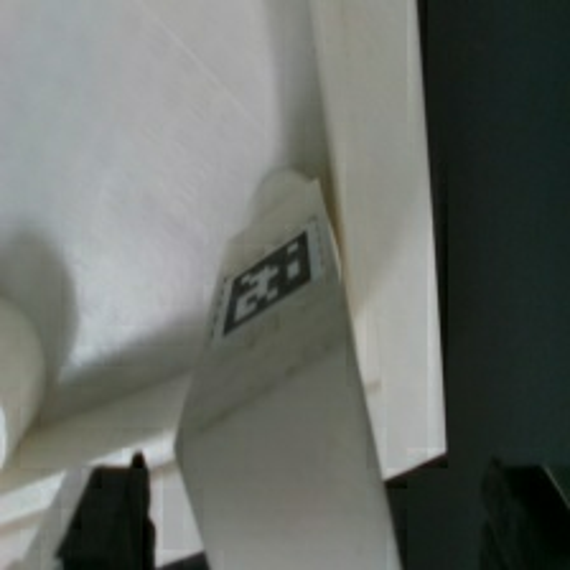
* **the leg located at x=276, y=408 depth (from camera):** 2.5 inches
* **distance the point at x=227, y=349 to the leg located at x=276, y=408:** 0.7 inches
* **the point at x=227, y=349 z distance from camera:** 3.1 inches
* **measured distance the point at x=372, y=268 to the point at x=410, y=319:** 0.6 inches
* **the point at x=372, y=268 distance to camera:** 4.9 inches
* **camera-to-point at x=209, y=174 distance:** 5.6 inches
